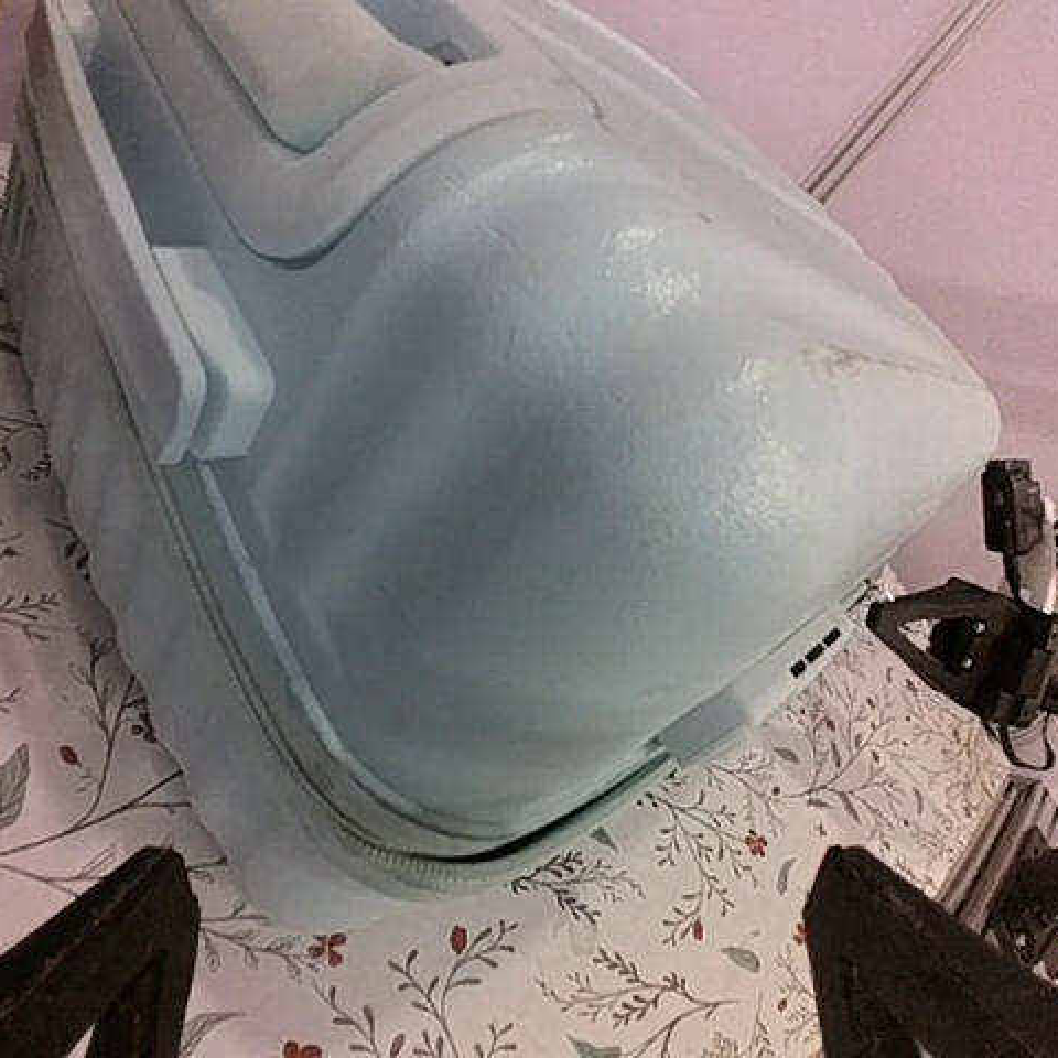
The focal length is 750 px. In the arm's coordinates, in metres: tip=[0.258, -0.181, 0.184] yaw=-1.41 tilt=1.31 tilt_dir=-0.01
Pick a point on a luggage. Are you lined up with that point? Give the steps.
Luggage: at (499, 439)
Spot straight below the gripper: (213, 1013)
Error right in the picture ≈ -0.020 m, ignoring height (the point only appears right of the landing spot because of the viewpoint)
Error up in the picture ≈ 0.051 m
Picture right, in the arm's axes = (cos(yaw), sin(yaw)) = (cos(-1.41), sin(-1.41)) = (0.160, -0.987)
Picture up, in the arm's axes = (-sin(yaw), cos(yaw)) = (0.987, 0.160)
Move = error right × picture right + error up × picture up = -0.020 × (0.160, -0.987) + 0.051 × (0.987, 0.160) = (0.047, 0.028) m
New position = tip + move = (0.258, -0.181) + (0.047, 0.028) = (0.305, -0.153) m
Length of the move = √(0.047² + 0.028²) = 0.055 m
Lined up (within 0.02 m)? 0.055 ≥ 0.02, so no
